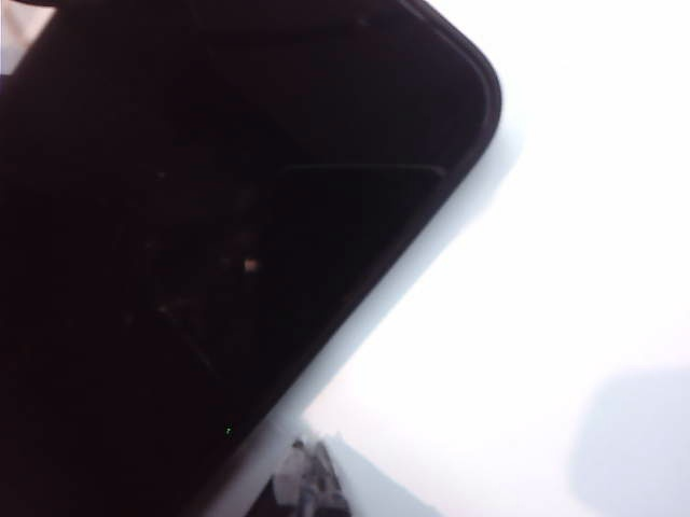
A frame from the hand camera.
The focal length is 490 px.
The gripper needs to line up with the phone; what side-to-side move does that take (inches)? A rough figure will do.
1 inch to the left

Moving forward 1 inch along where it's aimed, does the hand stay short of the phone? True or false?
True

